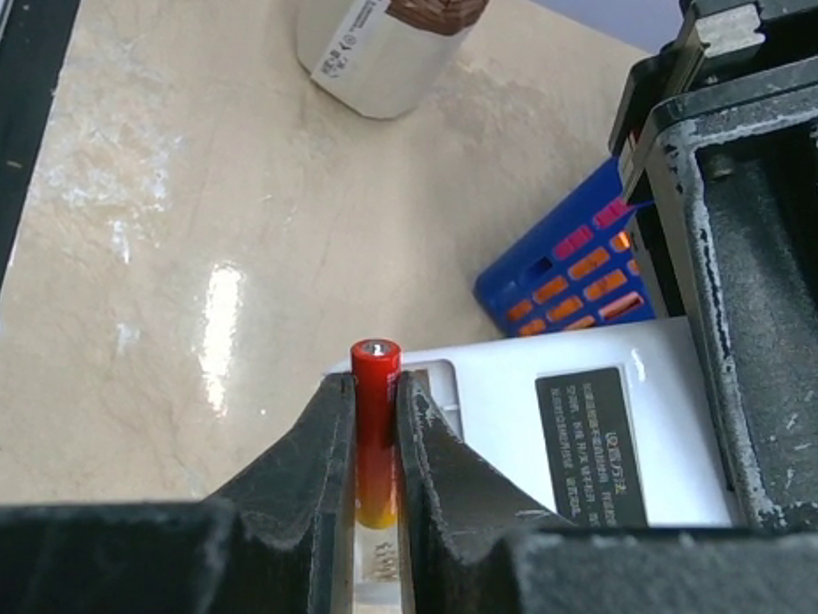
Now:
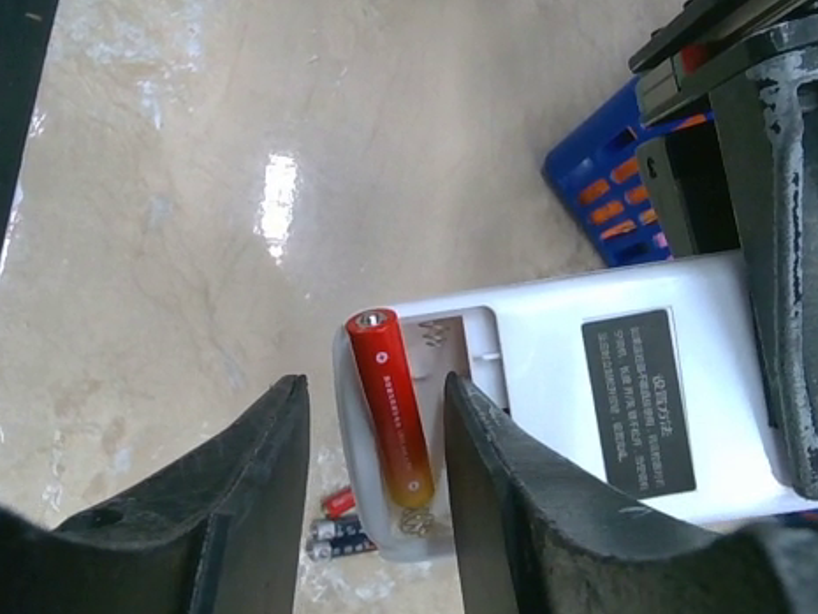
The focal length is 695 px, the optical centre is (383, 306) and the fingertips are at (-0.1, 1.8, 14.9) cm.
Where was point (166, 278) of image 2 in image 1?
[132, 401]
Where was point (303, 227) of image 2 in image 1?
[259, 349]
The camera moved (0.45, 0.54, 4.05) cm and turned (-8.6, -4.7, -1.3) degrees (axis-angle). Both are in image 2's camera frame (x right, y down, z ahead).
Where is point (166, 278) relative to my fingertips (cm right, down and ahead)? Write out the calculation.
In image 1: (132, 401)
Lens distortion: small
With the camera's turn undone = (132, 401) rotated by (8.6, 4.7, 1.3) degrees = (196, 290)
Disparity in x = 196 - 166 = 30 px
Pixels from centre = 196 - 383 = -187 px
Depth = (focal length × move right - pixels from centre × move ahead) / disparity = (695 × 0.45 - (-187) × 4.05) / 30 = (312.75 - (-757.35)) / 30 = 1070.1 / 30 = 35.7 cm
Right of the camera = (x - centre x) × depth / focal length = (166 - 383) × 35.7 / 695 = -11.1 cm
Down from the camera = (y - centre y) × depth / focal length = (278 - 306) × 35.7 / 695 = -1.4 cm
Offset = (right, down, depth) - fingertips = (-11.1, -1.4, 35.7) - (-0.1, 1.8, 14.9) = (-11.0, -3.2, 20.8) cm
Between the fingers? no
